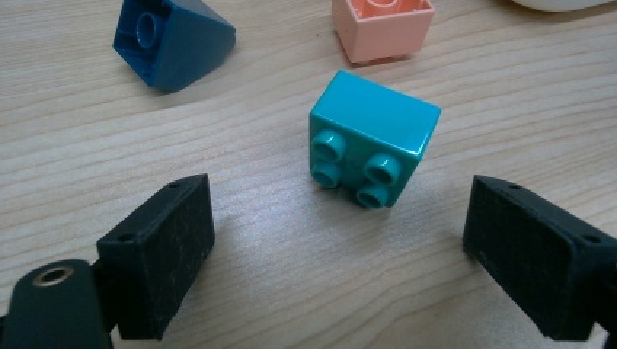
Query: Estimate the shiny teal brick's real width, not how big it looks in the image. I need it in m. Tell me briefly.
Result: roughly 0.031m
Query: What's the z-distance of the shiny teal brick from the camera? I need it in m. Tell me briefly.
Result: About 0.085m from the camera.
